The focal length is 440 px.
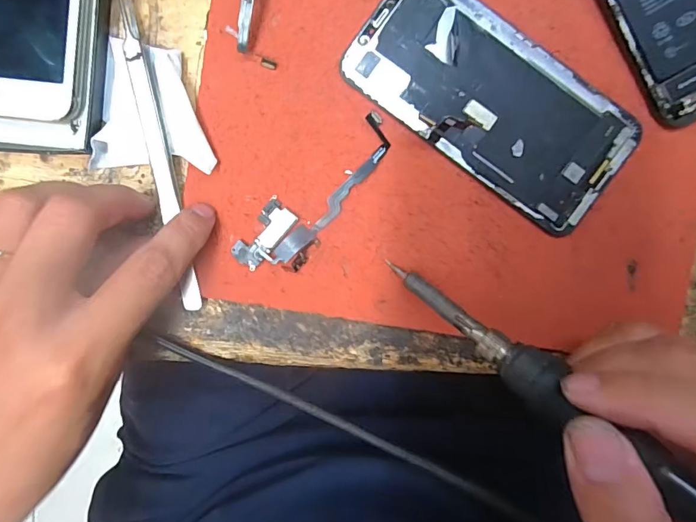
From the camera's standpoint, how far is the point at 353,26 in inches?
8.00

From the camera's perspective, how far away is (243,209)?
0.694ft

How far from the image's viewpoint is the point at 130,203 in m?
0.182

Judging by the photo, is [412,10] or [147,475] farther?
[147,475]

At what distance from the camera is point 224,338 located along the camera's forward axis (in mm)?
226

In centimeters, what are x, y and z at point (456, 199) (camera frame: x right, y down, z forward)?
(5.3, -3.1, 22.4)

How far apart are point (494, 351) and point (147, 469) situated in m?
0.321

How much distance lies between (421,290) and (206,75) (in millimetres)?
145

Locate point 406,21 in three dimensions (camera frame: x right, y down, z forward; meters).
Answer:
(0.028, -0.115, 0.204)

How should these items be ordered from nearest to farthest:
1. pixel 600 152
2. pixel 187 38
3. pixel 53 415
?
pixel 53 415, pixel 187 38, pixel 600 152

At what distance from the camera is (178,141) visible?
19.6cm

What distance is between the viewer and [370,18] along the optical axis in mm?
202

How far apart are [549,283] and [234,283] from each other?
0.156 m

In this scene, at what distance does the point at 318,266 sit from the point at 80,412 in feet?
0.381

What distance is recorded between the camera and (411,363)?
0.241m

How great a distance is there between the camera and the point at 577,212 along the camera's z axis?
228mm

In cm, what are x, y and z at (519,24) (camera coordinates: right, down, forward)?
(8.3, -11.6, 21.4)

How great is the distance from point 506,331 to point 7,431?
21.6 centimetres

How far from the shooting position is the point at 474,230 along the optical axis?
226 mm

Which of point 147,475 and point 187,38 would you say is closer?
point 187,38

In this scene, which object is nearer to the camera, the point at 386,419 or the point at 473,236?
the point at 473,236

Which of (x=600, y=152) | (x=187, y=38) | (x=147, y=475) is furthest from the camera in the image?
(x=147, y=475)

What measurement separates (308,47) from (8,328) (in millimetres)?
170
